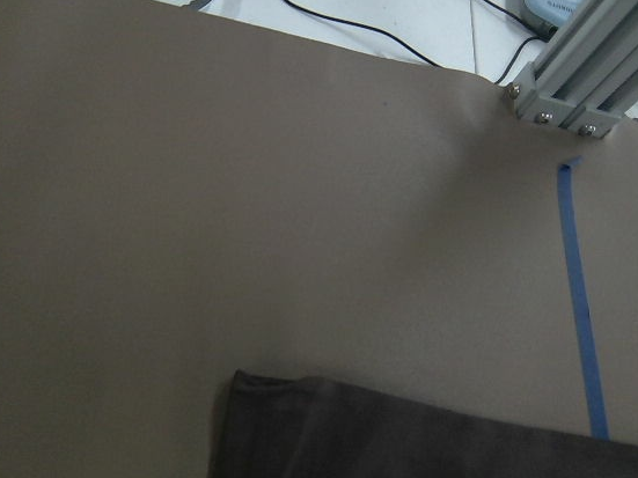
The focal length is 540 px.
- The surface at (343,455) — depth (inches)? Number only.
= 9.4
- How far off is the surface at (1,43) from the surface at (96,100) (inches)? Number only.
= 2.5
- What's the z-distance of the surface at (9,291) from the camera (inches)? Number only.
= 9.3
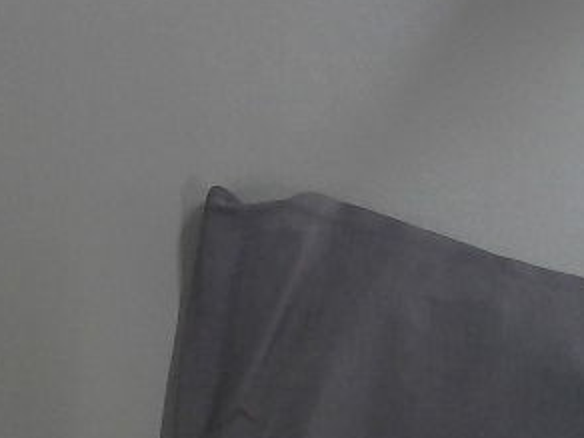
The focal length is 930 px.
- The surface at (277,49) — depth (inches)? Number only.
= 14.2
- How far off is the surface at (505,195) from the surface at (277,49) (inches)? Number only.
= 4.0
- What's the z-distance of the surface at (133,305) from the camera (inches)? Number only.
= 11.8
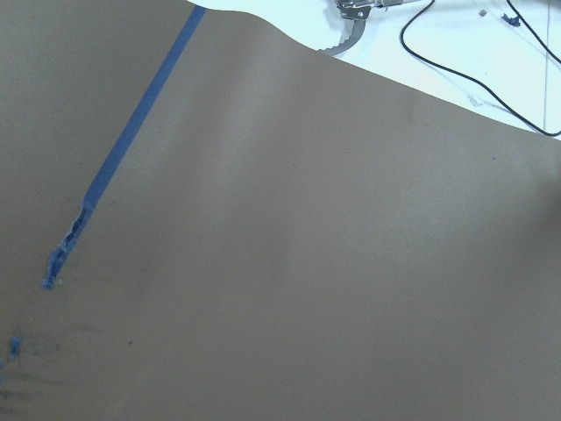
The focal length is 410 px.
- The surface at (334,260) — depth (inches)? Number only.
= 11.4
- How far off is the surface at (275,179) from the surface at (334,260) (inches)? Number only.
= 2.9
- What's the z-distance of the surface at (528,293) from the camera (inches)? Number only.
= 12.0
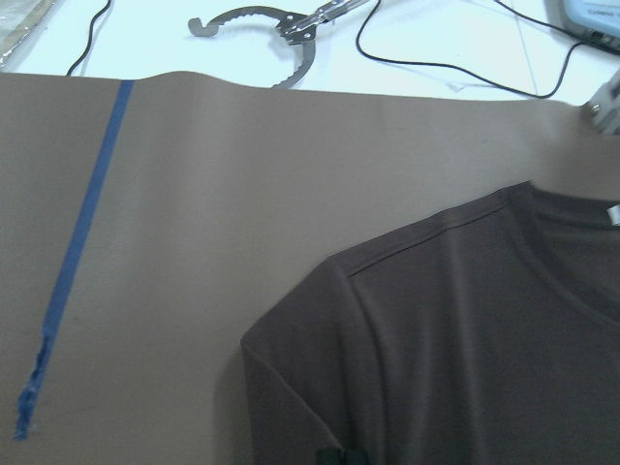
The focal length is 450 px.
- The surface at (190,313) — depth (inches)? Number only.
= 10.7
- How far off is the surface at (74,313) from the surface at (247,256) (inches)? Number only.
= 4.3
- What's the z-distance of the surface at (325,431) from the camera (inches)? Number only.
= 8.3
